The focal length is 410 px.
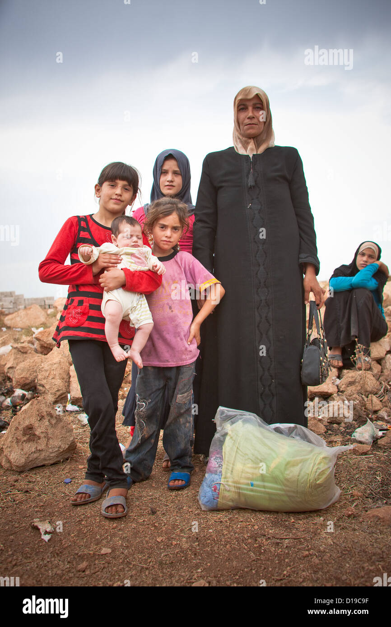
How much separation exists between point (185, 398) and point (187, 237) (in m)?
1.23

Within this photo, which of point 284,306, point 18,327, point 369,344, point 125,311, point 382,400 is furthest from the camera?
point 18,327

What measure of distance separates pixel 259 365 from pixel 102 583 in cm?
148

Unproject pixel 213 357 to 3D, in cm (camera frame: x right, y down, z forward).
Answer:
(13, 31, 288)

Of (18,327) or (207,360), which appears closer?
(207,360)

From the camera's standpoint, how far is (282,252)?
2.71 meters

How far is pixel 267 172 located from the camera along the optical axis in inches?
110

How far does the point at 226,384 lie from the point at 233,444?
53 centimetres

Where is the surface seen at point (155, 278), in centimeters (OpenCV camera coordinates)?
(-22, -19, 233)

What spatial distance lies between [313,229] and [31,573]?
2468 millimetres

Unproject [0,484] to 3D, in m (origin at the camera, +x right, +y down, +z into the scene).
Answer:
(-1.27, 1.12, 2.70)

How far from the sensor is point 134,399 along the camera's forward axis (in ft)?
9.73

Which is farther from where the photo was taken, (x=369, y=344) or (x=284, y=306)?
(x=369, y=344)

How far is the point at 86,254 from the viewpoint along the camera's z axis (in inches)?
86.8

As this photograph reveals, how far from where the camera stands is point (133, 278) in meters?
2.24

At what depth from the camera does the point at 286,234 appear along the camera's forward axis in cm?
274

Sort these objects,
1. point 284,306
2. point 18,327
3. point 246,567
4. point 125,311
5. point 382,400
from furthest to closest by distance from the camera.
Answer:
1. point 18,327
2. point 382,400
3. point 284,306
4. point 125,311
5. point 246,567

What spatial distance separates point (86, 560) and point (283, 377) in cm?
150

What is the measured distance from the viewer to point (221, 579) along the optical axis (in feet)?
5.44

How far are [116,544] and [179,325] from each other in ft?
3.86

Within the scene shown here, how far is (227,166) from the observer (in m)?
2.85

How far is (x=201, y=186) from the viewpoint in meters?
2.94

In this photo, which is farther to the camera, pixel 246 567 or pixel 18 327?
pixel 18 327
